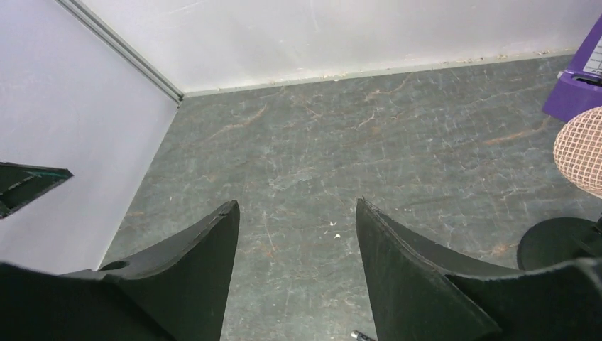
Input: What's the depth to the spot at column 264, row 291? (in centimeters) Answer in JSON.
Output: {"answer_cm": 53}
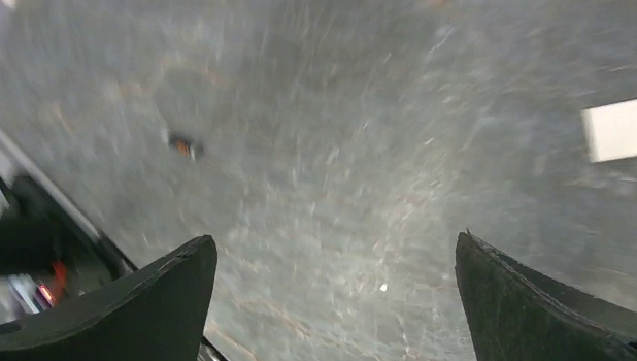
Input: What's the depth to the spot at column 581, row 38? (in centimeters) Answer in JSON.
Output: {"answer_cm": 24}
